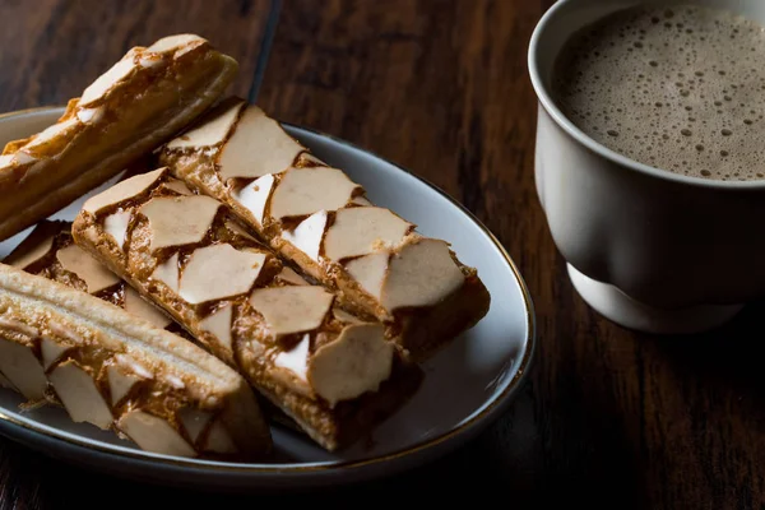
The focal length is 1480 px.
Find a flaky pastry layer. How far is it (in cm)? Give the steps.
Position in the image: (330, 226)
Endpoints: (193, 126), (468, 328)
Span in pixels = √((468 - 193)² + (328 - 126)²) = 341 px
Actual span ≈ 8.9 cm
Depth = focal length · actual span / span in pixels = 1480 · 8.9 / 341 = 38.6 cm
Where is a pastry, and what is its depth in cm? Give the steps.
Position in the image: (247, 306)
Endpoints: (100, 194), (390, 413)
Span in pixels = √((390 - 100)² + (413 - 194)²) = 363 px
Actual span ≈ 9.1 cm
Depth = focal length · actual span / span in pixels = 1480 · 9.1 / 363 = 37.1 cm
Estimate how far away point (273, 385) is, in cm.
35.9
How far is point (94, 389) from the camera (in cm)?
36.2
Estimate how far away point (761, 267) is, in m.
0.389
